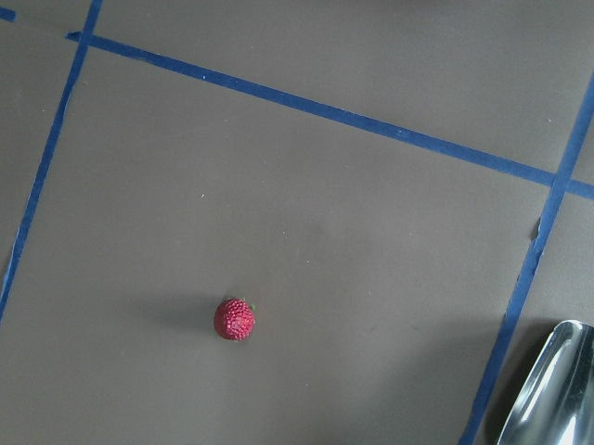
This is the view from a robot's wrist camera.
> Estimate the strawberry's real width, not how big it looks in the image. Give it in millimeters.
30
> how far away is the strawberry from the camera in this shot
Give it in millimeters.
319
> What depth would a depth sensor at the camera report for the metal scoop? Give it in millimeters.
297
